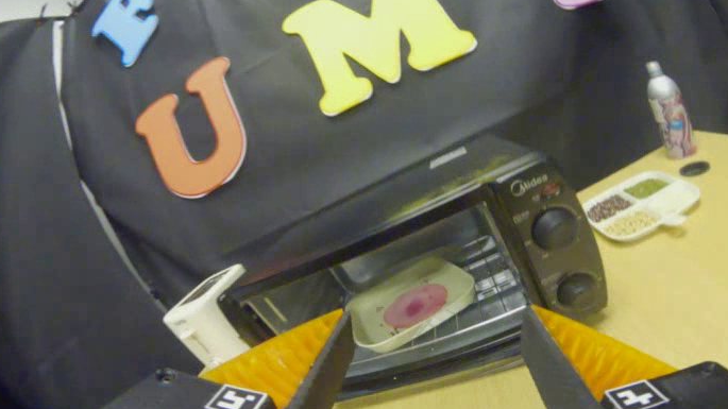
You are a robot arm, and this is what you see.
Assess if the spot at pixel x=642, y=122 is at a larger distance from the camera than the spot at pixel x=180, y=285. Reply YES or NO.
NO
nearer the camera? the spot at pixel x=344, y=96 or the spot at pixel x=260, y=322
the spot at pixel x=260, y=322
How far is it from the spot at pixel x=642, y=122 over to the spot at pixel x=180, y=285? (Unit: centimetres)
roughly 127.1 cm
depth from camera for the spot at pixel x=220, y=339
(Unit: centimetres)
roughly 52.1 cm
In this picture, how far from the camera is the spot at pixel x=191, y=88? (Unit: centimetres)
roughly 68.8 cm
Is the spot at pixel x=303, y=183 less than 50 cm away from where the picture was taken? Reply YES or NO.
NO
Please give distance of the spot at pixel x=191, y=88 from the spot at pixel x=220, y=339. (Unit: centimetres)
roughly 60.2 cm
